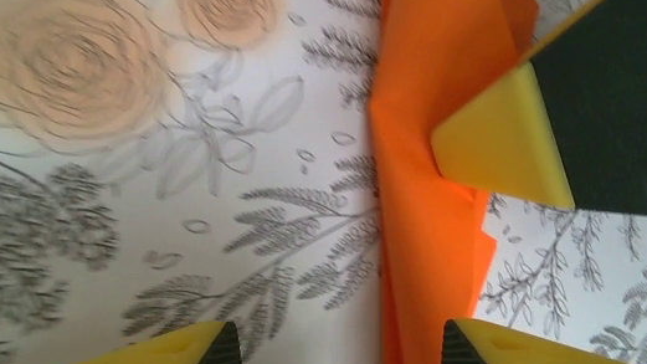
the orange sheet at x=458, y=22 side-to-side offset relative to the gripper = Right 3.4 cm.
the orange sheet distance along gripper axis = 7.3 cm.
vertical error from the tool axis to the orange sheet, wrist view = Up 4.8 cm.
